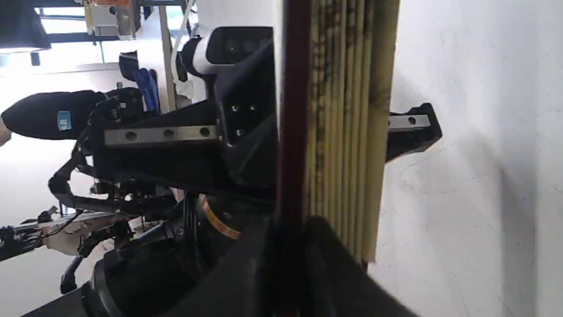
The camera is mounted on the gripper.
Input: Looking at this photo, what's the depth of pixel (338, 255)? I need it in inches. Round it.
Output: approx. 4 in
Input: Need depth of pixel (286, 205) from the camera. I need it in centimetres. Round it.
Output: approx. 11 cm
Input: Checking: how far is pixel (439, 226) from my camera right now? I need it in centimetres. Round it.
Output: approx. 29 cm
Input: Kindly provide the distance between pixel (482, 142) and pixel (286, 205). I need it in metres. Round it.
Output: approx. 0.17 m
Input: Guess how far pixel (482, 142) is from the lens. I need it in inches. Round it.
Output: approx. 10 in
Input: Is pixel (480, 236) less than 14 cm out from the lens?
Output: no
